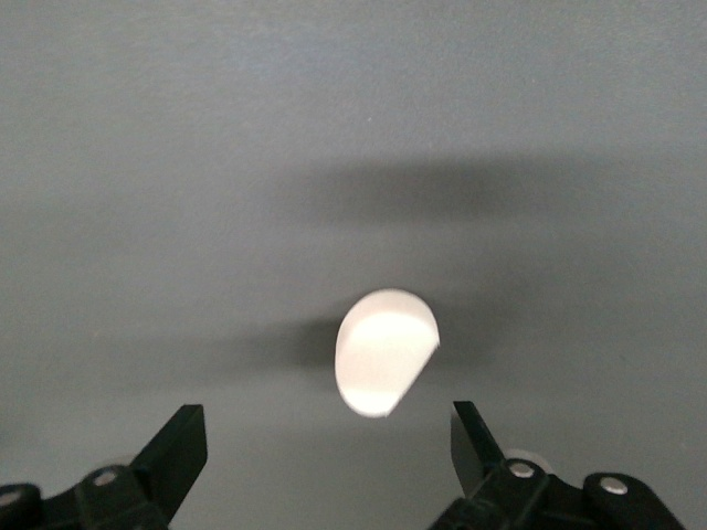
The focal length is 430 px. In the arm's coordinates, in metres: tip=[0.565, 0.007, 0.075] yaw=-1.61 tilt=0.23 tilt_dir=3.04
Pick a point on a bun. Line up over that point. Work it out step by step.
Bun: pixel (384, 352)
Where the gripper would land: (337, 358)
Gap right in the image ≈ 0.024 m
Gap up in the image ≈ 0.004 m
Image right, in the arm's axes = (cos(yaw), sin(yaw)) = (cos(-1.61), sin(-1.61)) = (-0.039, -0.999)
Image up, in the arm's axes = (-sin(yaw), cos(yaw)) = (0.999, -0.039)
Move = gap right × image right + gap up × image up = 0.024 × (-0.039, -0.999) + 0.004 × (0.999, -0.039) = (0.003, -0.024) m
Target = tip + move = (0.565, 0.007) + (0.003, -0.024) = (0.568, -0.017) m
Length of the move = √(0.003² + (-0.024)²) = 0.024 m
Lined up to begin with (within 0.02 m)? 0.024 ≥ 0.02, so no
